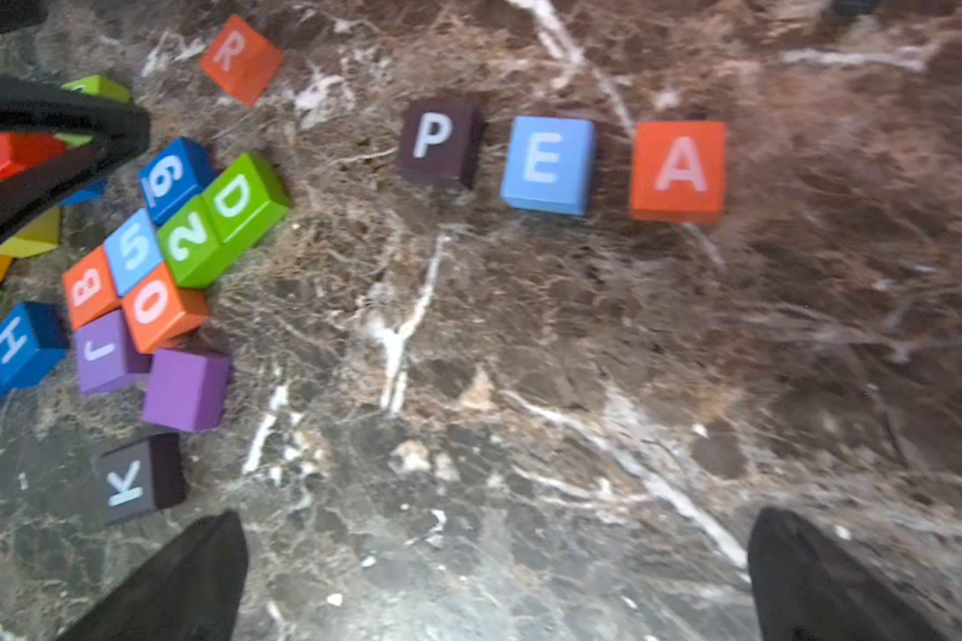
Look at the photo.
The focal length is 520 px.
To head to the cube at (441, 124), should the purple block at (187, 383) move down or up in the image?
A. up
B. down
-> A
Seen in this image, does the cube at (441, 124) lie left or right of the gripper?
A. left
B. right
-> A
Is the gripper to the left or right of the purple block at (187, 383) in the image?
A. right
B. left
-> A
